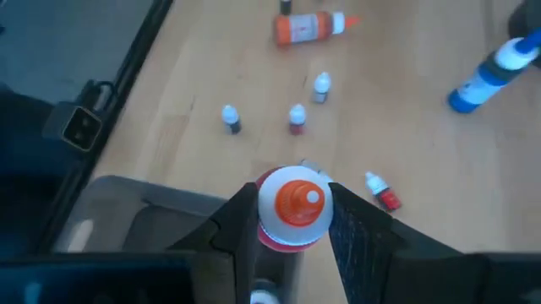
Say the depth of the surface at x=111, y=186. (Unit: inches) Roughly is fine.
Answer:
The depth is 10 in.
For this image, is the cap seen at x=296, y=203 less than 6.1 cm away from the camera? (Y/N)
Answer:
N
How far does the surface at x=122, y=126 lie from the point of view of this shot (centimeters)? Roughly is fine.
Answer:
Depth: 36 cm.
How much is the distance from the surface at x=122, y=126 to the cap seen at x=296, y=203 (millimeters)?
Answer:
About 336 mm, straight-line.
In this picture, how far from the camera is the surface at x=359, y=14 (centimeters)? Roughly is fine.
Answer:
About 41 cm.
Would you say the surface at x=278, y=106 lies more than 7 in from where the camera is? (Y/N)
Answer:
Y
